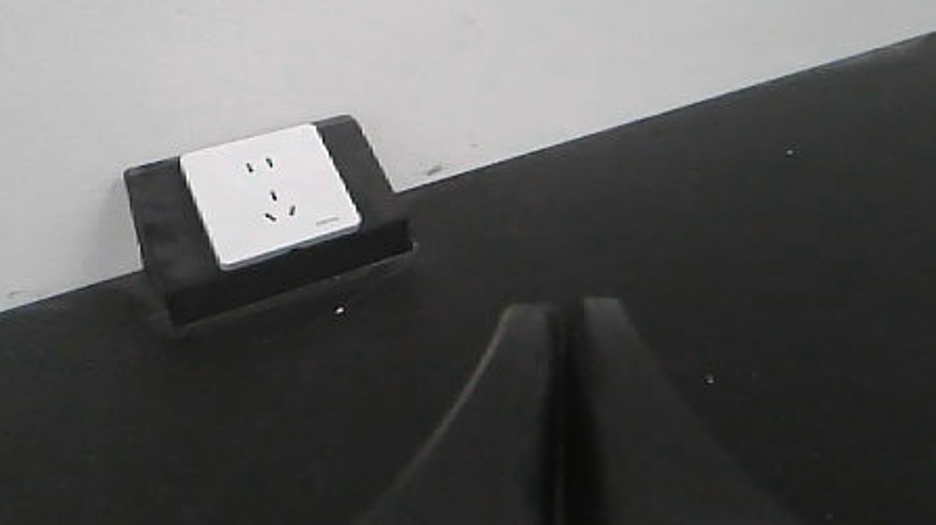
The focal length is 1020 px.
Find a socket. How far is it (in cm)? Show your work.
Location: (271, 191)
Endpoints: (199, 214), (337, 171)
Span in pixels = sqrt((337 - 199)^2 + (214 - 171)^2) = 145 px
Physical span: about 8.5 cm
Distance from the camera = focal length * physical span / span in pixels = 1020 * 8.5 / 145 = 59.8 cm
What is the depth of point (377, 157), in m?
0.725
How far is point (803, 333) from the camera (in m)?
0.531
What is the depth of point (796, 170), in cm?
71.3
